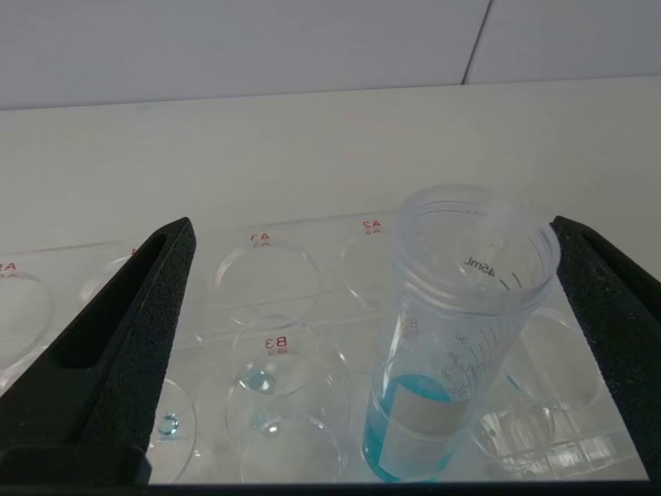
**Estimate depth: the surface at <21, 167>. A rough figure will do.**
~25 centimeters

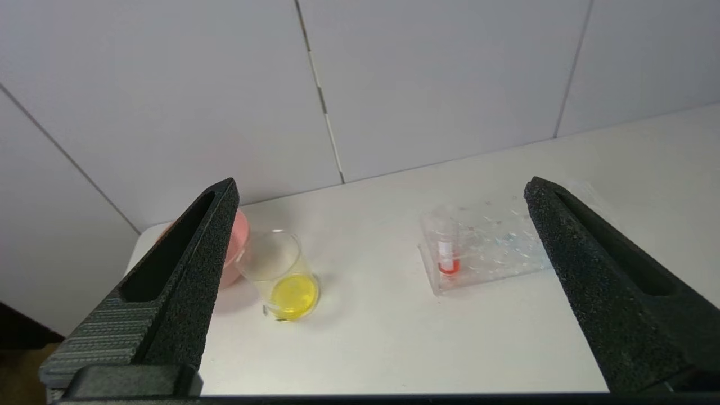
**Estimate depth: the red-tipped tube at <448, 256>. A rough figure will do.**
~46 centimeters

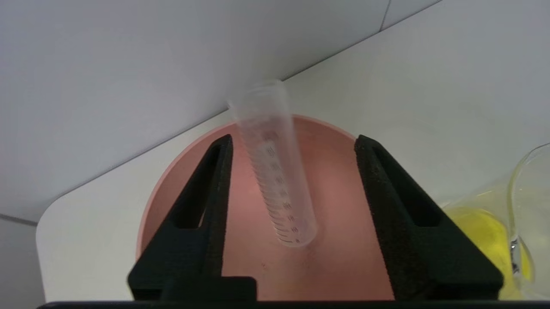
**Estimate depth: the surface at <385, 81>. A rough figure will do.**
~28 centimeters

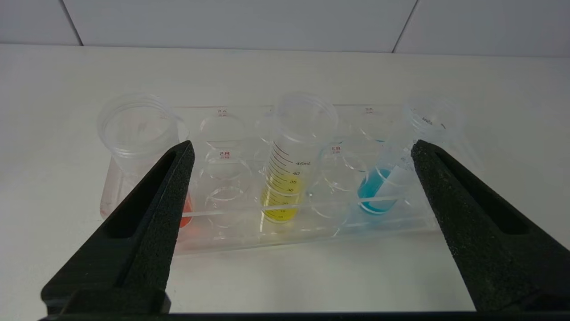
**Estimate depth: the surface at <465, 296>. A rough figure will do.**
~22 centimeters

